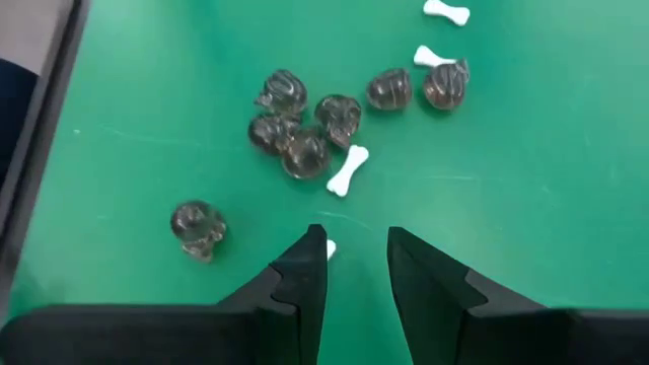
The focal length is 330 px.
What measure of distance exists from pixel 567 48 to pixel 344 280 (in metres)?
0.166

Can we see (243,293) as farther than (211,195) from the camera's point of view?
No

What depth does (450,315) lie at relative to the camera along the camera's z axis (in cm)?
6.5

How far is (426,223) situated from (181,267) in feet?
0.339

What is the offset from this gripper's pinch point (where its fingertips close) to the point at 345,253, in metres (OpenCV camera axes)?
(-0.004, 0.010, 0.025)

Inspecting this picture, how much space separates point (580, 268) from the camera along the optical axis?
12.7 centimetres

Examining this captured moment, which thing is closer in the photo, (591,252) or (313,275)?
(313,275)

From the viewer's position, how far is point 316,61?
176 millimetres

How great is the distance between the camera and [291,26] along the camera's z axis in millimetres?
188

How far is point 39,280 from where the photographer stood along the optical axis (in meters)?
0.136

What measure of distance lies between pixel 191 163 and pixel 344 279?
0.293ft

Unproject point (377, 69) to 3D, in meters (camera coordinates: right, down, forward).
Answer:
(0.026, -0.060, 0.171)

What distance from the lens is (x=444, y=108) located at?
0.156 metres

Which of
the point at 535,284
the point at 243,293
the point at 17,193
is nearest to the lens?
the point at 243,293

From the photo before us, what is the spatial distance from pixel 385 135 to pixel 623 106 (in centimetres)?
11.3

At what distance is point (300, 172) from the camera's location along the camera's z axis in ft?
0.466

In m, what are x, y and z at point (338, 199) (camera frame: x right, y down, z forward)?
(0.004, 0.007, 0.144)

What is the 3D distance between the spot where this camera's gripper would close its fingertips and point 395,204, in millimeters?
38

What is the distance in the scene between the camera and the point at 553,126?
152 mm

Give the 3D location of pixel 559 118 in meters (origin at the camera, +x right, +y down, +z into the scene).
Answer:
(0.109, -0.031, 0.153)

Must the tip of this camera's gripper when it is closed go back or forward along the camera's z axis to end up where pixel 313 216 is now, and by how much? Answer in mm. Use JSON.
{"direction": "forward", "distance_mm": 32}

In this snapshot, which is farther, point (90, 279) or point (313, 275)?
point (90, 279)

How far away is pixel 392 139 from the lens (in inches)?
6.06

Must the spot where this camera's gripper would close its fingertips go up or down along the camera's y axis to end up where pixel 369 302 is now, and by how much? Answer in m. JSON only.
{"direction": "down", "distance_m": 0.027}

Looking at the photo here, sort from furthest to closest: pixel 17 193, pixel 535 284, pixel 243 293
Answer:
pixel 17 193
pixel 535 284
pixel 243 293

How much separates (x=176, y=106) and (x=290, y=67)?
0.206 ft
